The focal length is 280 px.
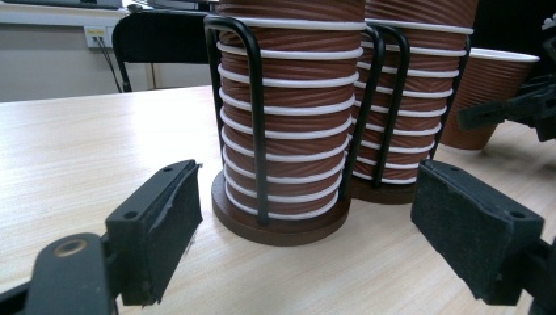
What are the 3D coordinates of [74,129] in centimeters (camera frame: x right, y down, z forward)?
(-23.2, -3.2, 32.2)

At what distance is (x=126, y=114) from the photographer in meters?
0.38

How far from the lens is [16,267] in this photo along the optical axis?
0.507ft

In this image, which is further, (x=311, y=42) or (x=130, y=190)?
(x=130, y=190)

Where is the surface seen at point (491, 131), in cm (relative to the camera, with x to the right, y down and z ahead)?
(24.0, -2.8, 31.5)

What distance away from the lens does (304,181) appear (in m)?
0.17

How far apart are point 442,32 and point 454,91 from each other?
0.190ft

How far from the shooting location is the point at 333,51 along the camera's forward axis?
14.3 cm

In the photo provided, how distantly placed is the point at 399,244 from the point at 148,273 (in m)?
0.17

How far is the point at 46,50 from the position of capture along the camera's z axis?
119.2 cm

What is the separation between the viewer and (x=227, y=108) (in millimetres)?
173

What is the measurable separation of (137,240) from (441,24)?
0.683 feet

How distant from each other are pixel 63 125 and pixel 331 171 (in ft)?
1.07

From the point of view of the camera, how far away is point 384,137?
20.9cm

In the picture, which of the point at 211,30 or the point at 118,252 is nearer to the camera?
the point at 118,252

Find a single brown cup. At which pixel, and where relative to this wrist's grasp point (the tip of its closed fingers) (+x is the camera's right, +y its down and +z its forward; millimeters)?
(488, 99), offset (212, -68, 184)

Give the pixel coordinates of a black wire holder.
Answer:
(256, 112)

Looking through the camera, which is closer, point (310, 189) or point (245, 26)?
point (245, 26)

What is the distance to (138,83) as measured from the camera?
139.0 cm
